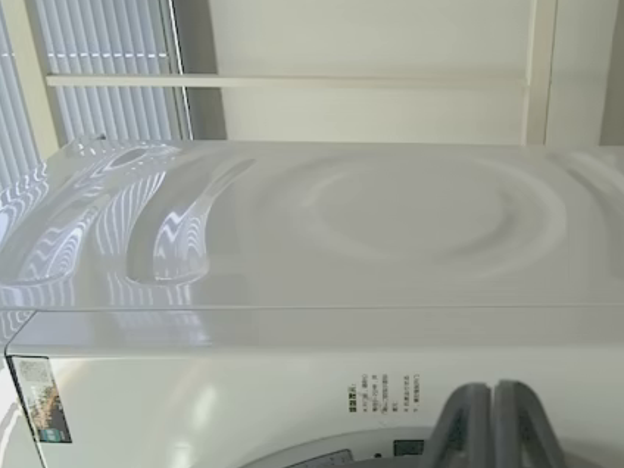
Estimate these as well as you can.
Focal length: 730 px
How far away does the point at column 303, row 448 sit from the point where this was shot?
Maybe 18.2 in.
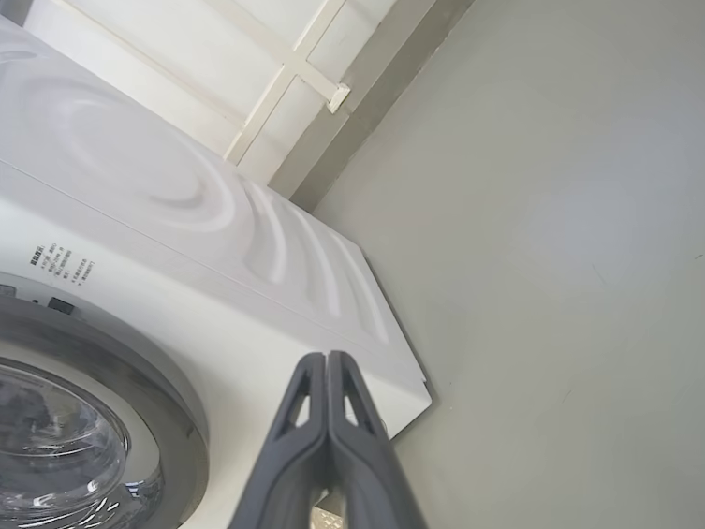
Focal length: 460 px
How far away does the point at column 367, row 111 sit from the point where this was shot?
Maybe 41.1 in.
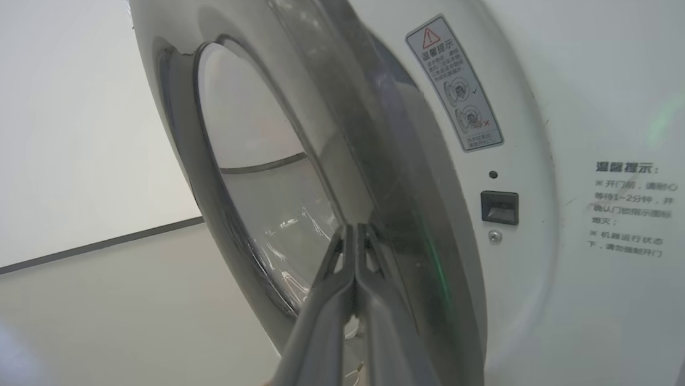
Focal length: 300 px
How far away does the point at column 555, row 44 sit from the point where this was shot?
Maybe 4.5 in.
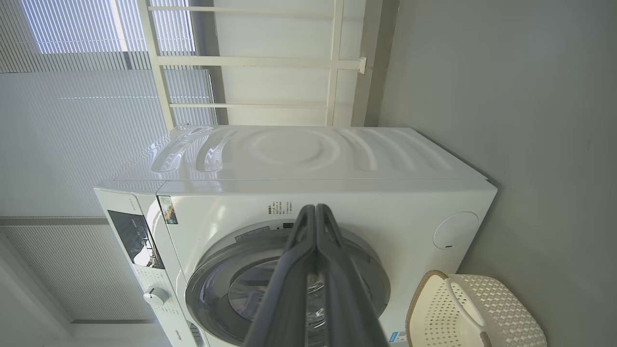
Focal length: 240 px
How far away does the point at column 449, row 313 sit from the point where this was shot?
Maybe 22.7 in.
